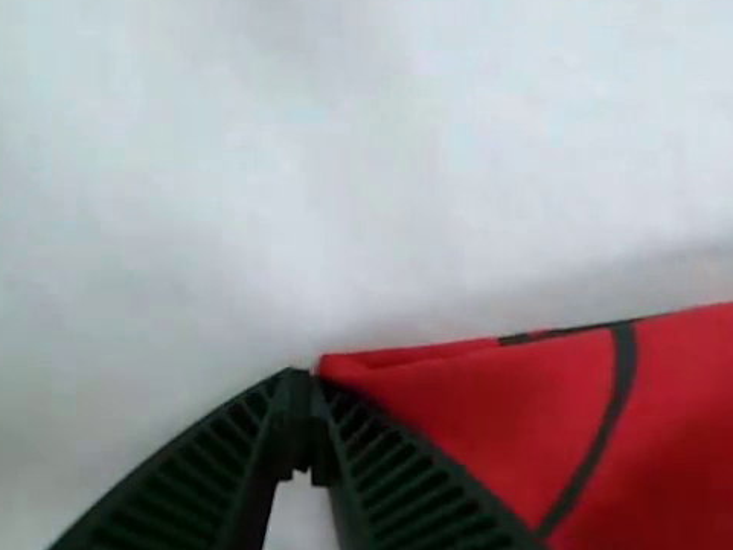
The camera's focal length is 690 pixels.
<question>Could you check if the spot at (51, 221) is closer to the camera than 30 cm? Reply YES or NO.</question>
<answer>YES.</answer>
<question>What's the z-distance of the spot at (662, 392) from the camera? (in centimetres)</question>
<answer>15.1 cm.</answer>
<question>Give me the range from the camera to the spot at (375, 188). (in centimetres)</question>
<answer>15.7 cm.</answer>
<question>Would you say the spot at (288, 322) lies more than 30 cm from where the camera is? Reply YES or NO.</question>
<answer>NO.</answer>
